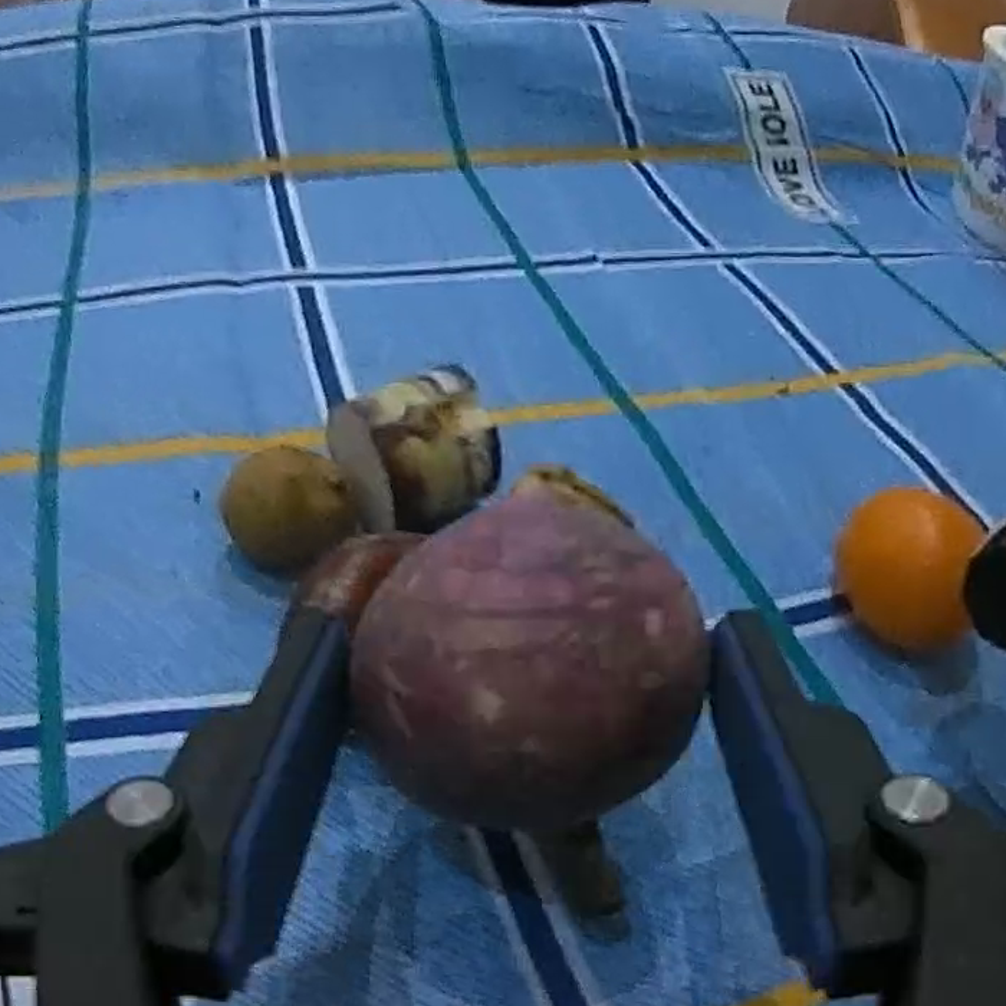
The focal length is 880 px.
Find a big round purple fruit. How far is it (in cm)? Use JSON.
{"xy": [533, 679], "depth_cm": 10.0}
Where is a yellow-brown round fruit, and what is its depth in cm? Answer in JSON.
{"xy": [285, 506], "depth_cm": 17.9}
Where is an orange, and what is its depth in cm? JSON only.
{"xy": [907, 571], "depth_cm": 17.7}
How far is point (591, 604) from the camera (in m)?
0.10
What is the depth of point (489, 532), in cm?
11.3
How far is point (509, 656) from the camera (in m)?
0.10
